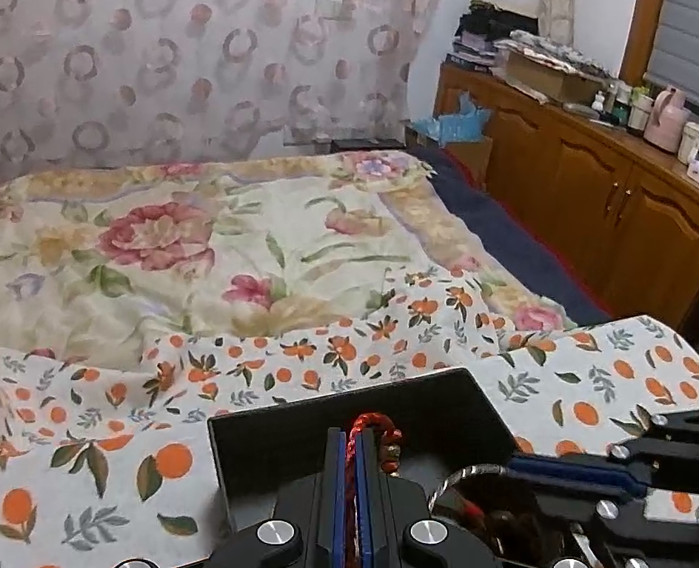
(1) How far does the point at column 118, row 148 lie from the point of view of this shot, in mm?
Solution: 1691
(2) From the camera, how far is the point at column 314, row 347, in mm?
Solution: 653
(3) does the camera sit more than 3000 millimetres from the point at column 662, row 319
Solution: no
